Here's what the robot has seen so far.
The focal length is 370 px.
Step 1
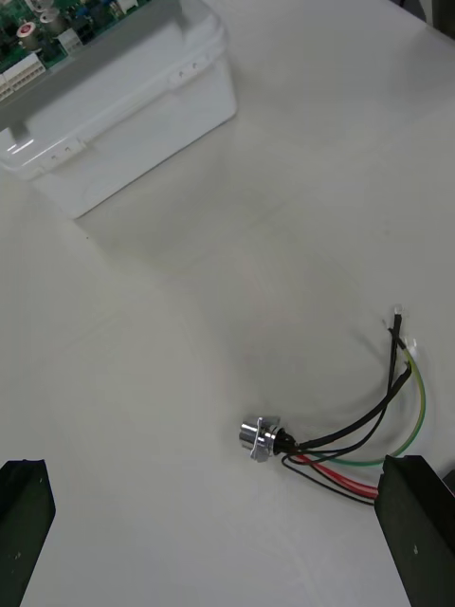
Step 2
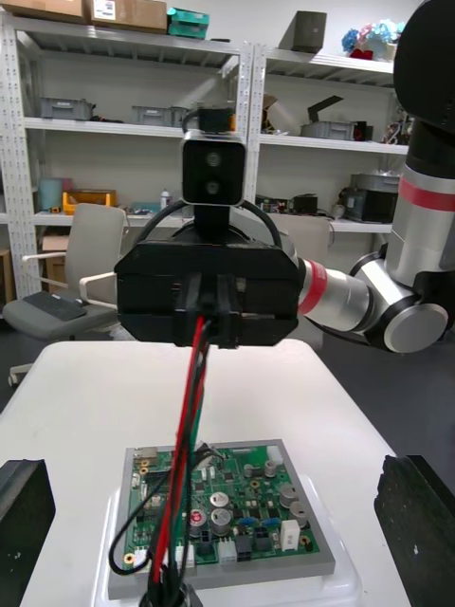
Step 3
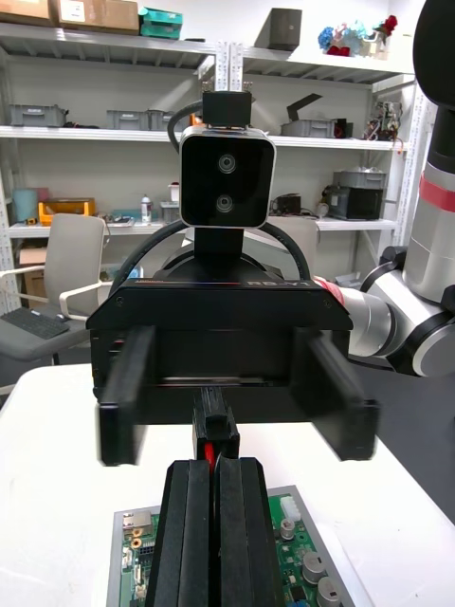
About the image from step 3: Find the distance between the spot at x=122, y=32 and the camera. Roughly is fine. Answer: 200 centimeters
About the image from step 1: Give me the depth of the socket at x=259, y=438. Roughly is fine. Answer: 30 centimeters
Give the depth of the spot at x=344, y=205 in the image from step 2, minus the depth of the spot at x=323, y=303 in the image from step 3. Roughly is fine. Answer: 292 centimeters
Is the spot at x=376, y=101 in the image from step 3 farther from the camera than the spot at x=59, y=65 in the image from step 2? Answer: yes
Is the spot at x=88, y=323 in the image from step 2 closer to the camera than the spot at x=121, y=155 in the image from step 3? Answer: yes
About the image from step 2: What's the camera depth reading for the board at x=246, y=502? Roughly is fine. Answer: 37 centimeters
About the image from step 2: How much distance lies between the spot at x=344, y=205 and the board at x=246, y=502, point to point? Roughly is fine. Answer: 305 centimeters
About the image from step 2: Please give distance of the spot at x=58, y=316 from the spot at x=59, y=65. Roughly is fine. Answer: 173 centimeters
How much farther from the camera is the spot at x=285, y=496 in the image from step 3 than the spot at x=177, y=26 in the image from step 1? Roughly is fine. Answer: 6 centimeters
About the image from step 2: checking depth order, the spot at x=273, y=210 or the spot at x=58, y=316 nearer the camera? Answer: the spot at x=58, y=316
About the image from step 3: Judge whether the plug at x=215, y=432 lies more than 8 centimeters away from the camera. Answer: yes
